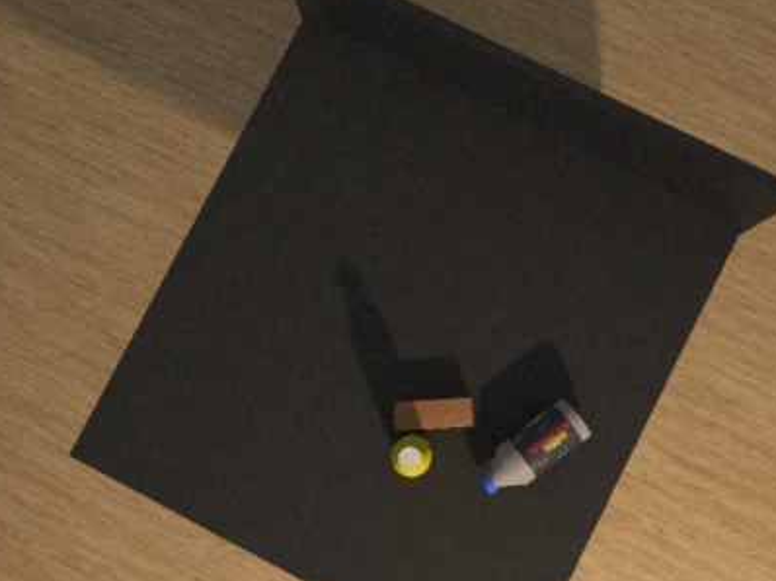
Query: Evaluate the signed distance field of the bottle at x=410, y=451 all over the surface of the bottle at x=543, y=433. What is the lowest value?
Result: 7.4 centimeters.
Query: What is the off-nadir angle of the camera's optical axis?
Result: 10 deg.
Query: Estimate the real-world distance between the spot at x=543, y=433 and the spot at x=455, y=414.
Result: 12.9 centimeters.
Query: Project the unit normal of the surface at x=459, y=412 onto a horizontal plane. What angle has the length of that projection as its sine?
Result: 0 deg.
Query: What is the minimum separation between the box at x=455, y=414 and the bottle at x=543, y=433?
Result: 4.8 centimeters.
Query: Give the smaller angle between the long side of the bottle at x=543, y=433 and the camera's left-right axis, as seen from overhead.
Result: 37 deg.
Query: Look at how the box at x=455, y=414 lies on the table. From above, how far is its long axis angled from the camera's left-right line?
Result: 3 deg.
